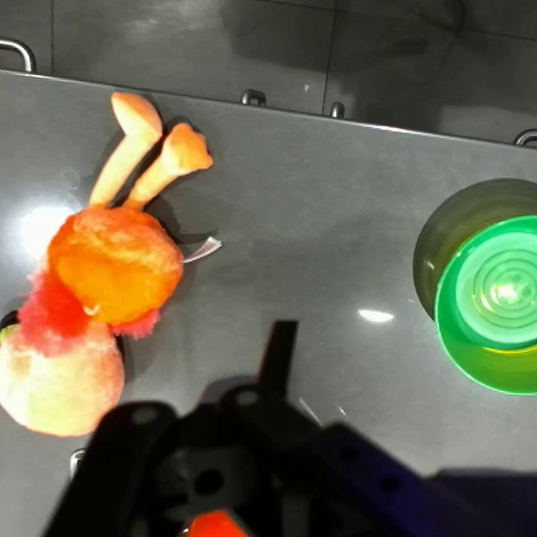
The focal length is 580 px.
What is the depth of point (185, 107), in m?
0.397
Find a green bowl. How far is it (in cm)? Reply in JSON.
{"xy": [531, 292], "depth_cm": 41.1}
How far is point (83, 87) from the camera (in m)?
0.395
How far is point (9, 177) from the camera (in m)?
0.415
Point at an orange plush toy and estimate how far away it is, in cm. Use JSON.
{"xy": [110, 273], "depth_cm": 35.3}
